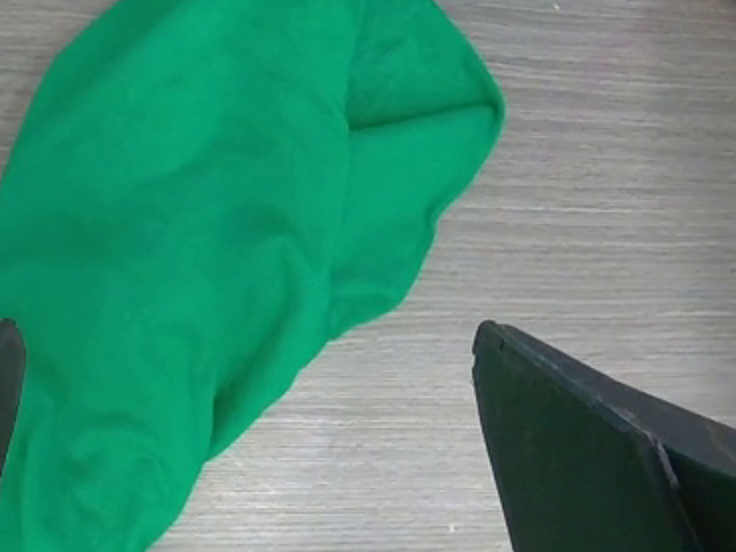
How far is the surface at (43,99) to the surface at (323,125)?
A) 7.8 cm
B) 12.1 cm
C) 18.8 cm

B

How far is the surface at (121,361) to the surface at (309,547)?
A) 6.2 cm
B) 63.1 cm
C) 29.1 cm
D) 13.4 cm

D

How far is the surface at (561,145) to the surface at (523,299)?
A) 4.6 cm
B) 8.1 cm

B

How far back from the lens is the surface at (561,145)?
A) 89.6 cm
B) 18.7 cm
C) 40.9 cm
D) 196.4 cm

C

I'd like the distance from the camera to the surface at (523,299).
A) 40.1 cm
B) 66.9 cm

A

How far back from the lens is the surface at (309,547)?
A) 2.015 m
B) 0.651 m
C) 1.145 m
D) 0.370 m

D

